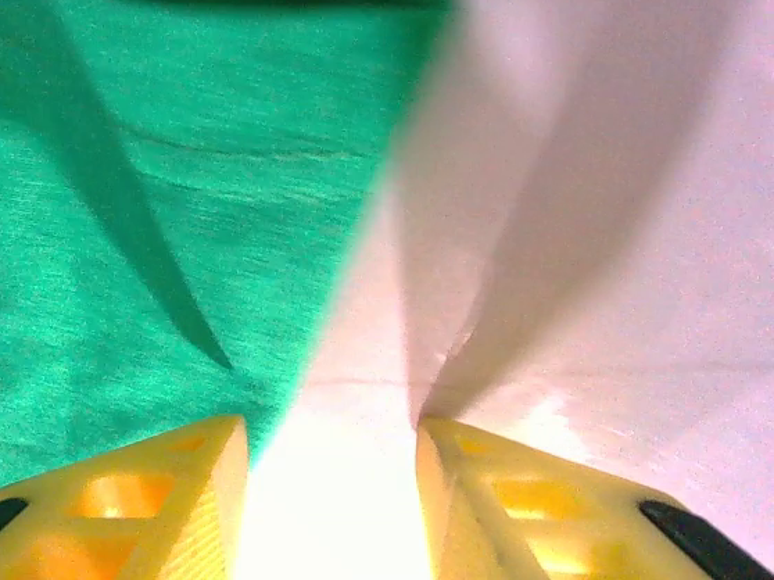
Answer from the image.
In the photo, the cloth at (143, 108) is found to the left of the gripper.
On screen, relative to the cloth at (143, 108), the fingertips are lower.
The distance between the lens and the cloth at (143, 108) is 7.1 cm.
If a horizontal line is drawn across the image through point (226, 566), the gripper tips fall above it.
